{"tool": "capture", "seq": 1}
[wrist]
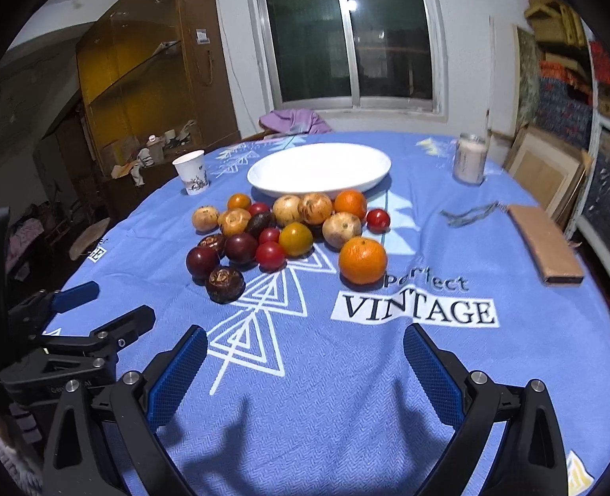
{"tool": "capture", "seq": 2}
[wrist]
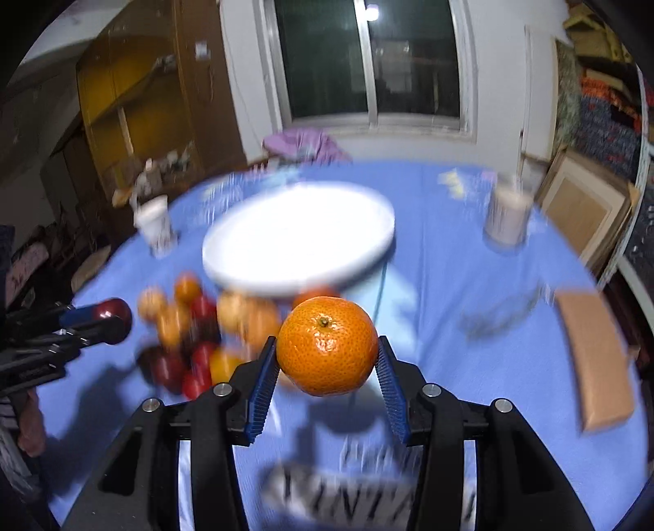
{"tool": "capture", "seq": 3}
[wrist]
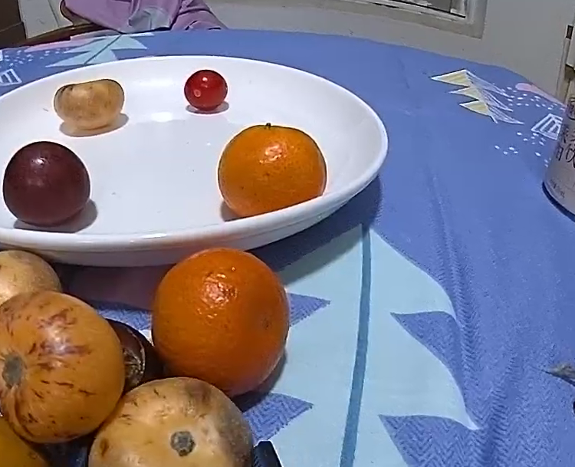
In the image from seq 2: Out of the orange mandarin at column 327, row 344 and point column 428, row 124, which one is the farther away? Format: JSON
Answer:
{"estimate": "point column 428, row 124"}
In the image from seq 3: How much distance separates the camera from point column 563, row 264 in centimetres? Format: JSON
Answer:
{"estimate_cm": 24.1}
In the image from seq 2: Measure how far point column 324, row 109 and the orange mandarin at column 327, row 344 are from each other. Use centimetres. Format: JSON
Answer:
{"estimate_cm": 159.4}
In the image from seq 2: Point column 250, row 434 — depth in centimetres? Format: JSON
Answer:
{"estimate_cm": 6.2}
